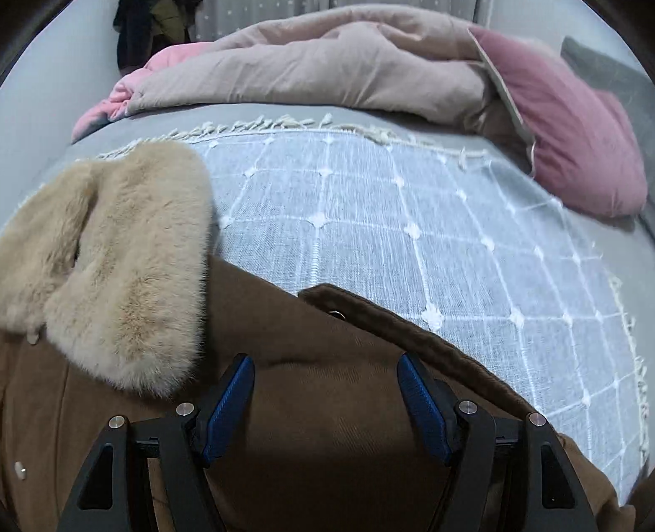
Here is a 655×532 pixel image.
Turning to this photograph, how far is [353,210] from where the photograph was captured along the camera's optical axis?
187 mm

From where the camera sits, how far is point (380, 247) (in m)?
0.166

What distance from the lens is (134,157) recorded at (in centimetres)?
12.4

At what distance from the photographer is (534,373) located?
4.36 inches

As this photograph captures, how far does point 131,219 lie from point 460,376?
0.561 feet

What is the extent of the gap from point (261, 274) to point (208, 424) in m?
0.096

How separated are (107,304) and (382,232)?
0.166 metres

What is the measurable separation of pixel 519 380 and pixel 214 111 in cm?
49.9

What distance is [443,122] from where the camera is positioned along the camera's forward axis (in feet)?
1.146

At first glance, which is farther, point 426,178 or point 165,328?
point 426,178

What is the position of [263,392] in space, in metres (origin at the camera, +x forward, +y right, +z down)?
(0.088, -0.025, 0.048)

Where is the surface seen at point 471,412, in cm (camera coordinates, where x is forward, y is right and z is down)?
(6.2, 4.6, 4.5)

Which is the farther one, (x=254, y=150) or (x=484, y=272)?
(x=254, y=150)

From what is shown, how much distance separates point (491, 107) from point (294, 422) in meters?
0.523

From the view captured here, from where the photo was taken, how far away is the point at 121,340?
66 mm

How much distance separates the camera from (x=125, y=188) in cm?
11.0

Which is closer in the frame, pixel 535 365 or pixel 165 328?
pixel 165 328

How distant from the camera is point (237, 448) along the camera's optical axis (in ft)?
0.231

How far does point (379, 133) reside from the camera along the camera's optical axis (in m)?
0.287

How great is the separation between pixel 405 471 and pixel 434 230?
6.45 inches

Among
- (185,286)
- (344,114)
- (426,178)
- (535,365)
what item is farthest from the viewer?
(344,114)

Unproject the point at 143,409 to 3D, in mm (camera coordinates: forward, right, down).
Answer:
(76, -79, 59)

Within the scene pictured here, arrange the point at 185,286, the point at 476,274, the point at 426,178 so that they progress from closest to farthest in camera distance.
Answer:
the point at 185,286 → the point at 476,274 → the point at 426,178
